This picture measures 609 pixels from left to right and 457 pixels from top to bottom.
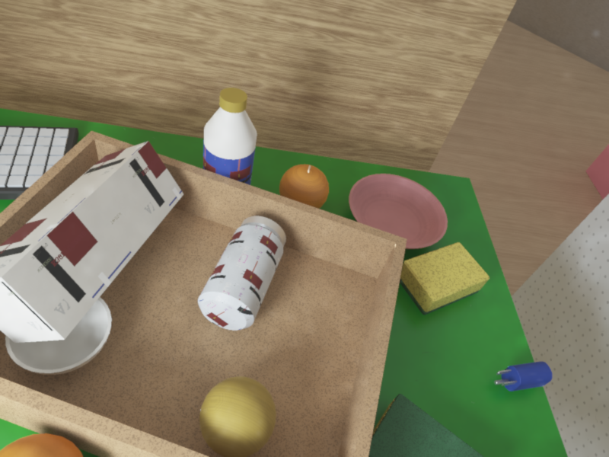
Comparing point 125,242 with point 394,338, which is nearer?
point 125,242

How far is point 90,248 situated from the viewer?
1.348 feet

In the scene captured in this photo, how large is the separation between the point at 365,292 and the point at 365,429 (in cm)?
20.2

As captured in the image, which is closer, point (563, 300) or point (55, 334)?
point (55, 334)

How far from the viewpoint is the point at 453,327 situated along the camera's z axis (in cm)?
55.1

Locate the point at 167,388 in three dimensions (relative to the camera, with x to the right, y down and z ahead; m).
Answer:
(-0.132, 0.154, 0.439)

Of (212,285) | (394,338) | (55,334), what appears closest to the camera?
(55,334)

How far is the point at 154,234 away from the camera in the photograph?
557mm

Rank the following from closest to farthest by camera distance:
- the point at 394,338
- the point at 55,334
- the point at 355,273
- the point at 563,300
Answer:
1. the point at 55,334
2. the point at 394,338
3. the point at 355,273
4. the point at 563,300

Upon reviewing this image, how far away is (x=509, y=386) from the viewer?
1.650 ft

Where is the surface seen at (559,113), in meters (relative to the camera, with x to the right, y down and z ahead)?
(1.274, -0.577, 2.278)

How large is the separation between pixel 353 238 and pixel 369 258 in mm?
36

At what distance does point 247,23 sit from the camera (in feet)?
2.394

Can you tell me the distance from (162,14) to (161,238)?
1.282 ft

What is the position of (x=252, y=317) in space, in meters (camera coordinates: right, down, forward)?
(-0.053, 0.090, 0.463)

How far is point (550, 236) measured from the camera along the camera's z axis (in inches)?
64.66

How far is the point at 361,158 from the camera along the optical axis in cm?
93.7

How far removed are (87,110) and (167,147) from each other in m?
0.293

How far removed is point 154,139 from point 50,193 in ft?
0.688

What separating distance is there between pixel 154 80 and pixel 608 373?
917 millimetres

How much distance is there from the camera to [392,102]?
837 millimetres

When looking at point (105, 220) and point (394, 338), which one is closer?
point (105, 220)

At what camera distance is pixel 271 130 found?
0.885m
